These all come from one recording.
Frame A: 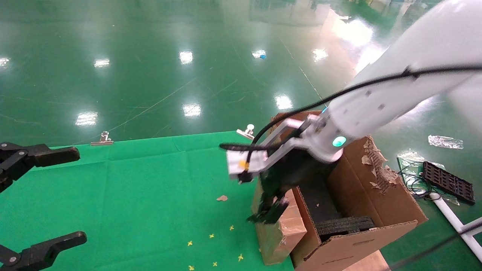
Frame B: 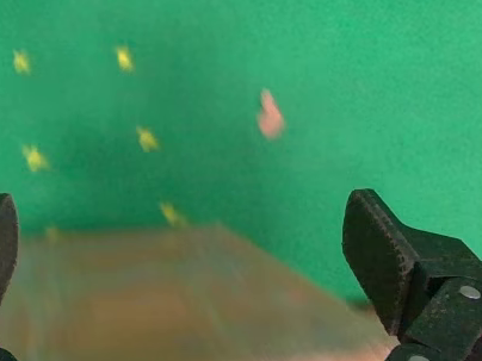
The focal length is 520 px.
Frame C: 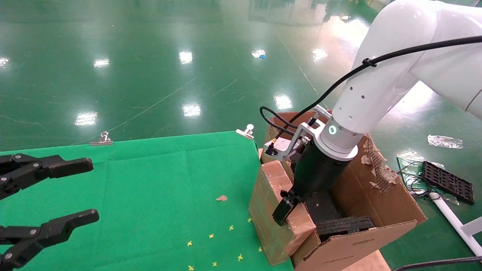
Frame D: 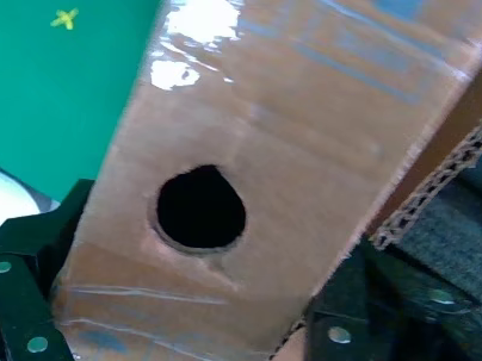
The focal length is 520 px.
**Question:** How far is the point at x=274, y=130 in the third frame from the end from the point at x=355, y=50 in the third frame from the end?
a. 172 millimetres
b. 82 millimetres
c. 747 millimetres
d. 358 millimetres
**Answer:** b

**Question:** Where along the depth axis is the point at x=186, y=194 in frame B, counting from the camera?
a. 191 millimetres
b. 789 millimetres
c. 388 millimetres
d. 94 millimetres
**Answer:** c

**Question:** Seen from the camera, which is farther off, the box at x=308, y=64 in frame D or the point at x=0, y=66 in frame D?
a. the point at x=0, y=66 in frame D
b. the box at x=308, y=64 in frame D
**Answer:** a

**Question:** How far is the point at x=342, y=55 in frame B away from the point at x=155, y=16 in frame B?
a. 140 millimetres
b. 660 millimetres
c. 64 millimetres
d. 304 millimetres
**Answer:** a

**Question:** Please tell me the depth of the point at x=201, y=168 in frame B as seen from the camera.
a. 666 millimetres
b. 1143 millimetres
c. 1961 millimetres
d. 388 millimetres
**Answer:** d

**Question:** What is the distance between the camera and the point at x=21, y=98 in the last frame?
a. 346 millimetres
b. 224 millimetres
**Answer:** a

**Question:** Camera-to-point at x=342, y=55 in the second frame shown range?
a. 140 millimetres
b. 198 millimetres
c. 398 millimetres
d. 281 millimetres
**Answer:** c

